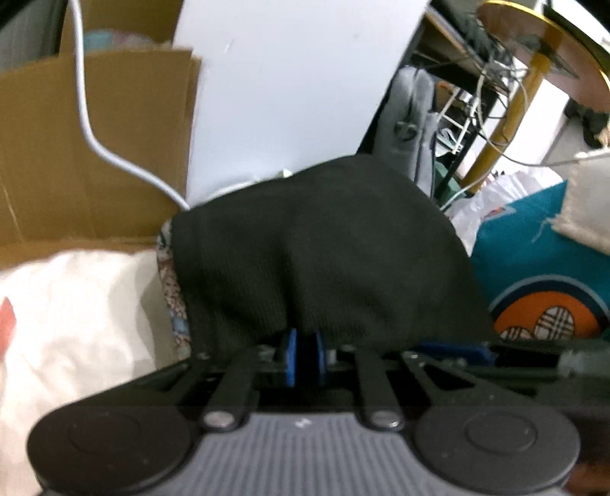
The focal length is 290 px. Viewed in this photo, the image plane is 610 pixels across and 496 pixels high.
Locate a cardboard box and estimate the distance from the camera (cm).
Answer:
(76, 153), 19.1 cm

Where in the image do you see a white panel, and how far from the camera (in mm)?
(286,95), 244 mm

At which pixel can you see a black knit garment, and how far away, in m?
[324, 248], 0.191 m

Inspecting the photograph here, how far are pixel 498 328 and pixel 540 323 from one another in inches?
2.12

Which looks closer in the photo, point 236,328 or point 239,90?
point 236,328

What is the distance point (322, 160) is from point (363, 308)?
209mm

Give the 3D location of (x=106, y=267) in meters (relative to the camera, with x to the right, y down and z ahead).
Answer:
(-0.186, -0.001, 0.224)

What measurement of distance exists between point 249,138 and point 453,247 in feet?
0.773

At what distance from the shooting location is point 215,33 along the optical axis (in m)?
0.171

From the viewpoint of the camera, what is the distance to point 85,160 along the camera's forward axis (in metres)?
0.201

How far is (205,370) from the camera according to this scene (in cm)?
8.5

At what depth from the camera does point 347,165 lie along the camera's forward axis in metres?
0.270

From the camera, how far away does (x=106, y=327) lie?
0.641 feet

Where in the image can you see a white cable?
(88, 126)

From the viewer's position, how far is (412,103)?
1.007 feet

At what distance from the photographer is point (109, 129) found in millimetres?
189

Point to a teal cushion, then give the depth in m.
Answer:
[534,267], 0.219 m

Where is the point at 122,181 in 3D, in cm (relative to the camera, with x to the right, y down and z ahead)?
(-18.0, -8.8, 23.4)

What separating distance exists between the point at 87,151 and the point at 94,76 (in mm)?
76

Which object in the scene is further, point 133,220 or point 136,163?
point 133,220

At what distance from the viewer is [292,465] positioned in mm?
45

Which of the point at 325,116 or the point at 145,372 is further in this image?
the point at 325,116
